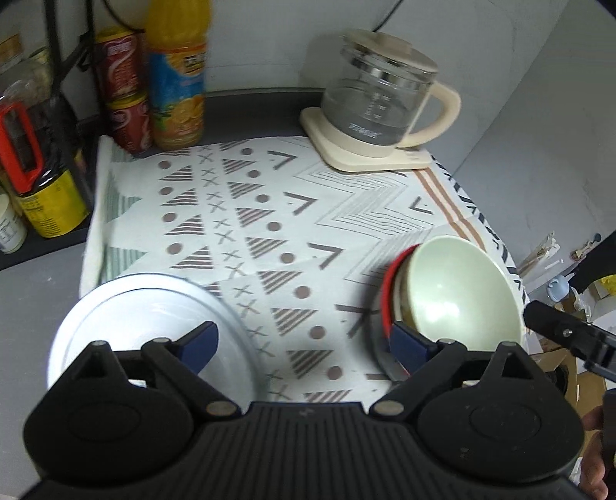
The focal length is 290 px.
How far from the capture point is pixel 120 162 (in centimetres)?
31.6

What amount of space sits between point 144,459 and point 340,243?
1.120 ft

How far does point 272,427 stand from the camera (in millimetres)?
53

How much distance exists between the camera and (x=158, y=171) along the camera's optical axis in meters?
0.36

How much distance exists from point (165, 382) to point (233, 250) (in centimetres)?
26.2

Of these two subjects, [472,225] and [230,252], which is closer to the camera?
[230,252]

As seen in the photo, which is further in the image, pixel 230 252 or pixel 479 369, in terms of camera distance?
pixel 230 252

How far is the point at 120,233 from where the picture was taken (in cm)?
30.1

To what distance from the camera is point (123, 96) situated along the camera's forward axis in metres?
0.29

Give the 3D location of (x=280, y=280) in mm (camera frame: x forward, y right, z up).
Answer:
(319, -27, -27)

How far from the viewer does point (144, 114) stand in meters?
0.33

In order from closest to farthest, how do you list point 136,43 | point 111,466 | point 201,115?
point 111,466, point 136,43, point 201,115

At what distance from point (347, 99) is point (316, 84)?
0.544 ft

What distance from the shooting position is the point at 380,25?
393 millimetres

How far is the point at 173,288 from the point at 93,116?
32.6cm

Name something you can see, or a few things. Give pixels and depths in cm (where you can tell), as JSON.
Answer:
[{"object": "orange juice bottle", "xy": [177, 73], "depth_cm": 27.9}, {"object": "glass kettle", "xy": [379, 96]}, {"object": "pale green bowl", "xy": [457, 292], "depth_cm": 29.9}, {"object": "white plate", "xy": [127, 327], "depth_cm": 23.6}, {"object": "red-rimmed bowl", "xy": [388, 296], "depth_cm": 24.6}]

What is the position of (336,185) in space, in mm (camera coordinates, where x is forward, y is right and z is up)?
(422, 48, 107)

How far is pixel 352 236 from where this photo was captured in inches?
14.80
